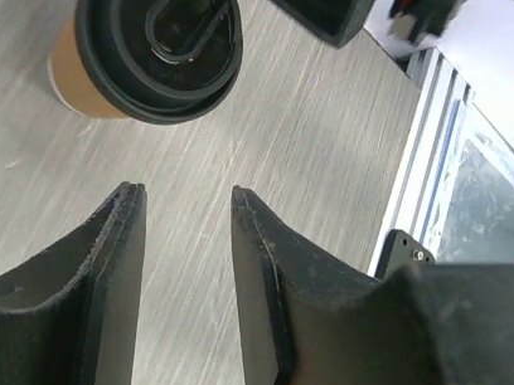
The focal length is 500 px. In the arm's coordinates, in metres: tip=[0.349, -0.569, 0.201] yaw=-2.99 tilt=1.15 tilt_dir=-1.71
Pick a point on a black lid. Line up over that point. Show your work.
Black lid: at (159, 20)
Spot straight below the gripper: (31, 209)
Offset right in the picture ≈ 0.024 m
Offset up in the picture ≈ 0.083 m
Picture right, in the arm's axes = (cos(yaw), sin(yaw)) = (cos(-2.99), sin(-2.99)) = (-0.989, -0.151)
Picture up, in the arm's axes = (-sin(yaw), cos(yaw)) = (0.151, -0.989)
Move = offset right * picture right + offset up * picture up = 0.024 * (-0.989, -0.151) + 0.083 * (0.151, -0.989) = (-0.011, -0.086) m
New position = tip + move = (0.349, -0.569) + (-0.011, -0.086) = (0.338, -0.655) m
Length of the move = sqrt((-0.011)^2 + (-0.086)^2) = 0.087 m
Lined up already (within 0.02 m)? 0.087 >= 0.02, so no
